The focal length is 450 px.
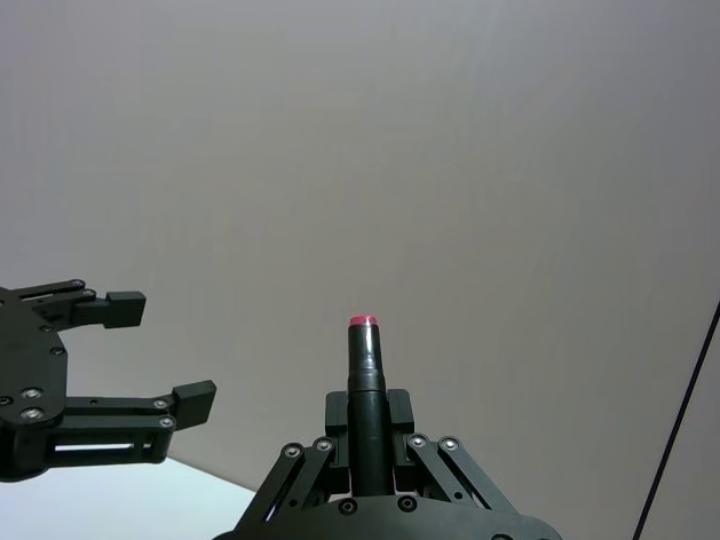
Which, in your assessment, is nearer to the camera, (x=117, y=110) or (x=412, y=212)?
(x=412, y=212)

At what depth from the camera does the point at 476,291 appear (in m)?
0.365

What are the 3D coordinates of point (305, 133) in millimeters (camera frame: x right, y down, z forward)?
(-47, -116, 383)

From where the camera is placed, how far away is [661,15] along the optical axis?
32.3cm

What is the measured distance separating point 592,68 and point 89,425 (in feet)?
1.252

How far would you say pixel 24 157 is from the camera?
0.437m

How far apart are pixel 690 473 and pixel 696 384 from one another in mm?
69

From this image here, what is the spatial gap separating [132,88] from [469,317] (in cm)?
36.6

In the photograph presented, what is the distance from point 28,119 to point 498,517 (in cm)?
52.9

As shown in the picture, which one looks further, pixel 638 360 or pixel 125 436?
pixel 638 360

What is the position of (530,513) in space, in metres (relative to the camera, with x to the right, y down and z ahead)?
(0.141, 0.201, 0.370)

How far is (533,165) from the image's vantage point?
349mm

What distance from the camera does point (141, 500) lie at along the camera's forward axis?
1.161ft

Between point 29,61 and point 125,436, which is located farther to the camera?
point 29,61

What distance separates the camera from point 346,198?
1.248 ft

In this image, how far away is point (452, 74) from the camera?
13.99 inches

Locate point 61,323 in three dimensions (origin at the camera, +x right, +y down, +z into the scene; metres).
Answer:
(-0.146, 0.026, 0.217)

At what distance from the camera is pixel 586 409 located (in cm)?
35.5

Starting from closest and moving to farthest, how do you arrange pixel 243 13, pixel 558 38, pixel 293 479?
pixel 293 479 < pixel 558 38 < pixel 243 13

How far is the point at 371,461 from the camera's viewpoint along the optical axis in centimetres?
12.9

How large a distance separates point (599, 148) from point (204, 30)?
34.3 cm

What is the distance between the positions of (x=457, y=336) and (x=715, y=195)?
8.41 inches

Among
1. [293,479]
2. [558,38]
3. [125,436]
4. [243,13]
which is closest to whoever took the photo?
[293,479]
